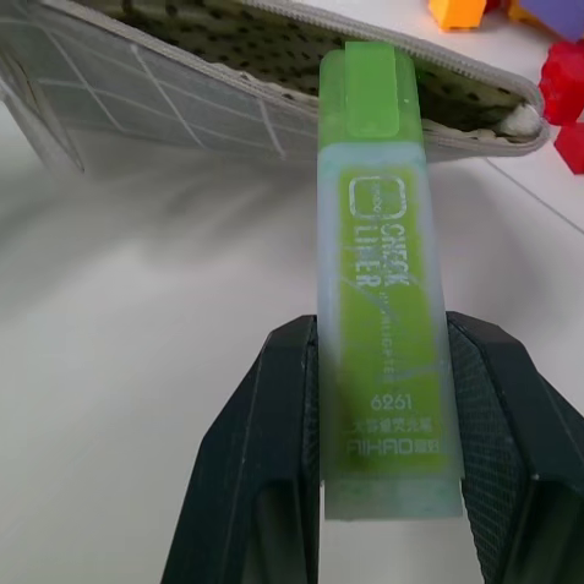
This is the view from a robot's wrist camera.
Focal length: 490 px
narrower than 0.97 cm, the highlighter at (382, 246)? nope
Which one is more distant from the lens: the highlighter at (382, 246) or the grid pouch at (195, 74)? Of the highlighter at (382, 246) and the grid pouch at (195, 74), the more remote from the camera is the grid pouch.
